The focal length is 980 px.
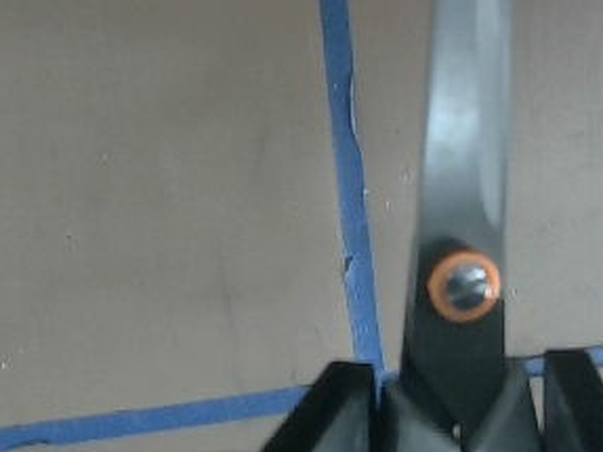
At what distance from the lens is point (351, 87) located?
33.9 centimetres

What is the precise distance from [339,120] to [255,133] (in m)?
0.03

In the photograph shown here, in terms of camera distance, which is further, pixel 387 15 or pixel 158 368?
pixel 158 368

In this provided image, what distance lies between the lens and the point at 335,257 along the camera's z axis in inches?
14.06

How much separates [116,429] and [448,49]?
0.891 feet

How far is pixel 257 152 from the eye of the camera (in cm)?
34.4

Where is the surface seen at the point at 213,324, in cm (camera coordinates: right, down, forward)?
(-3.2, 3.6, 36.3)

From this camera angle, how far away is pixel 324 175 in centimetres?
34.8

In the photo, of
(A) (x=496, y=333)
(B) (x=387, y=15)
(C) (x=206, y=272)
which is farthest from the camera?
(C) (x=206, y=272)

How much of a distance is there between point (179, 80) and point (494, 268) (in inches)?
8.43

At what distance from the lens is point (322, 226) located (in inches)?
13.91

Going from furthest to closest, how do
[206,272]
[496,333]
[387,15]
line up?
[206,272] > [387,15] > [496,333]

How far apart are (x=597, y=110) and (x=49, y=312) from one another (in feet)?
0.68

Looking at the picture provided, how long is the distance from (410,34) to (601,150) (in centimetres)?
8.3

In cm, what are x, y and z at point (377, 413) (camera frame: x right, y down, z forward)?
(1.1, 2.8, 14.9)

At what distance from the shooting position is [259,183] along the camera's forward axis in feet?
1.14

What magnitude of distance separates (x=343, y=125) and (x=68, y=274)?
0.11 m

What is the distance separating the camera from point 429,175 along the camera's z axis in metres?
0.14

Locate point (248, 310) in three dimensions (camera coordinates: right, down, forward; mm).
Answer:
(-19, 30, 362)

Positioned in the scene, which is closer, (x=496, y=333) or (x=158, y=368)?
(x=496, y=333)

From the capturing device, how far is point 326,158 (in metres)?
0.35

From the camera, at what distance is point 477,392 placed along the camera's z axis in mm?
142
